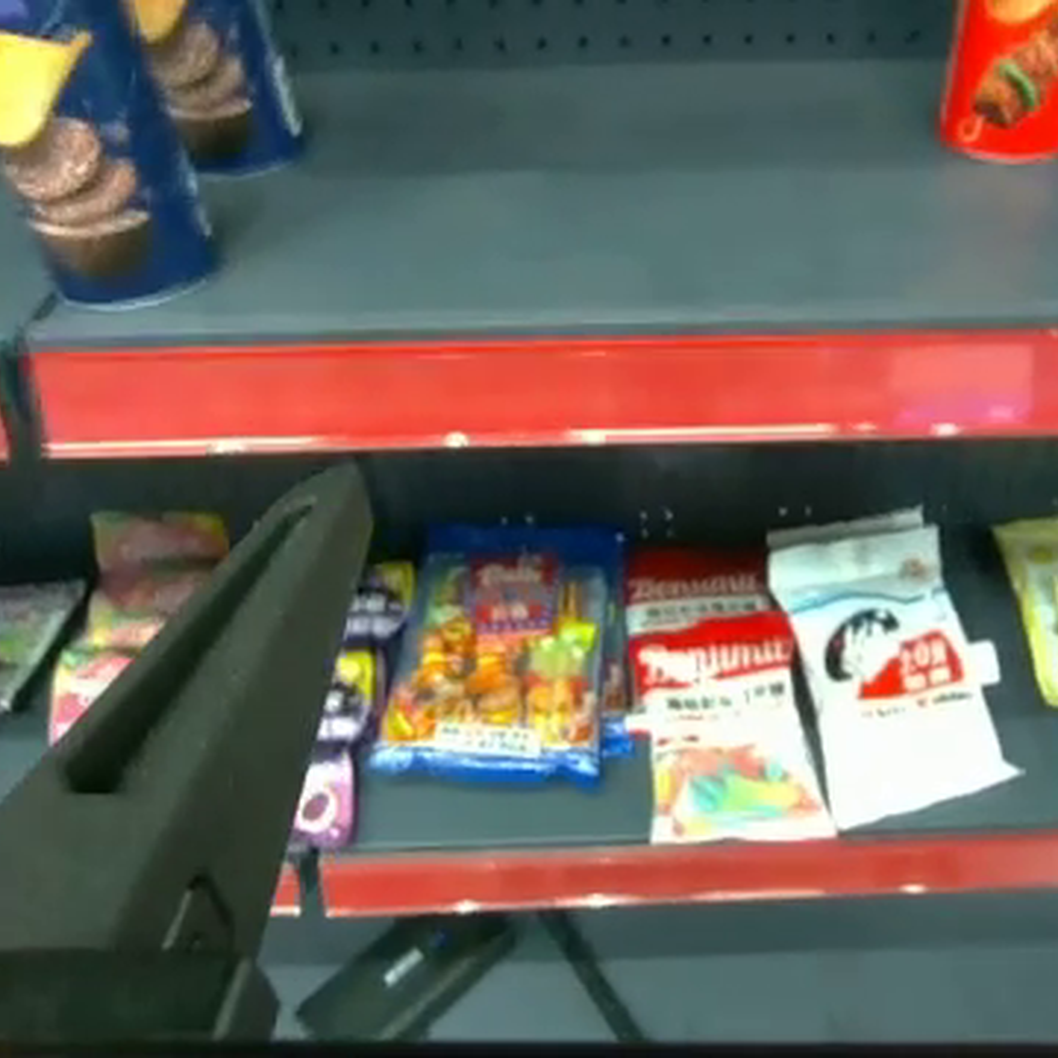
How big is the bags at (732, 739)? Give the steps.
Actual size ≈ 16.1 cm
Edges: (718, 618), (743, 834)
Size in pixels = sqrt((743 - 718)^2 + (834 - 618)^2) = 217 px
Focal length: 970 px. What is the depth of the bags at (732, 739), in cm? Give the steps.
Distance from the camera = focal length * actual size / size in pixels = 970 * 16.1 / 217 = 72.0 cm
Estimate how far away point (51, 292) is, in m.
0.398
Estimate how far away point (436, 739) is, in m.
0.684
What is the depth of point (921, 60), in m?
0.580
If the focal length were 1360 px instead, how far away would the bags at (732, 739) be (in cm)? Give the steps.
Distance from the camera = focal length * actual size / size in pixels = 1360 * 16.1 / 217 = 100.9 cm
